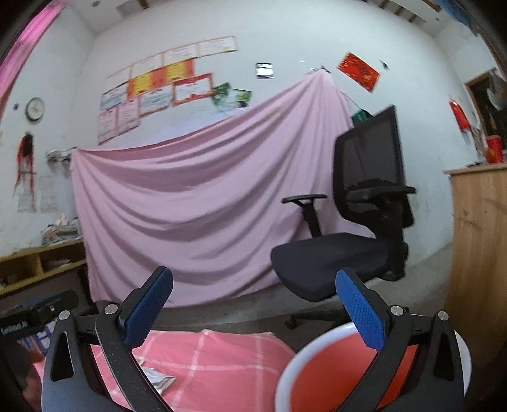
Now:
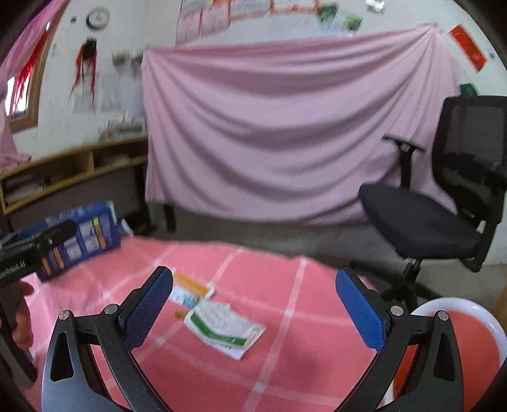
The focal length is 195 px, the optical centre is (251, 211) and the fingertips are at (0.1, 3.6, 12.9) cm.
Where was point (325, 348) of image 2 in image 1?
[218, 386]
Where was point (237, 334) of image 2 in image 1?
[156, 382]
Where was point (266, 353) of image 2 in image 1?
[175, 392]
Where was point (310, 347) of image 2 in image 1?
[209, 387]
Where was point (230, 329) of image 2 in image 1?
[154, 381]
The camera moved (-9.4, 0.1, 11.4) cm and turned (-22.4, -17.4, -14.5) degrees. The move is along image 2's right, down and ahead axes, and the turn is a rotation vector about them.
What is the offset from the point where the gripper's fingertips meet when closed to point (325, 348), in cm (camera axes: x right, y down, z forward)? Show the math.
In image 1: (218, 386)
Lens distortion: too large to triangulate
Depth by eye ≈ 14.3 cm
Right of the camera ≈ 7.1 cm
Down from the camera ≈ 13.2 cm
From the fingertips = (right, down, depth) − fingertips = (7.1, 13.2, 14.3) − (0.1, 3.6, 12.9) = (7.0, 9.6, 1.4) cm
Is that point where the fingertips would close? no
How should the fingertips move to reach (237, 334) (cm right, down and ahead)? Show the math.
In image 1: (156, 382)
Lens distortion: too large to triangulate
Depth by eye ≈ 15.4 cm
Right of the camera ≈ -1.3 cm
Down from the camera ≈ 11.4 cm
From the fingertips = (right, down, depth) − fingertips = (-1.3, 11.4, 15.4) − (0.1, 3.6, 12.9) = (-1.4, 7.8, 2.5) cm
Is that point where the fingertips would close? no
